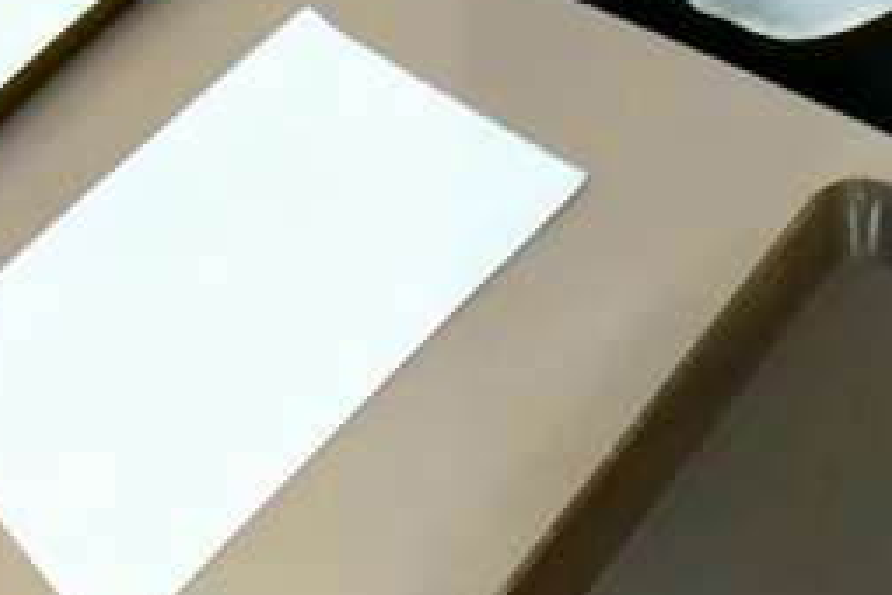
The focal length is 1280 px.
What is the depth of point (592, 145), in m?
0.600
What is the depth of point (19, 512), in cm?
58.0
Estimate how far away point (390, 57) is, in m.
0.672
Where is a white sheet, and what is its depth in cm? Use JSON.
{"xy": [148, 372], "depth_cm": 60.6}
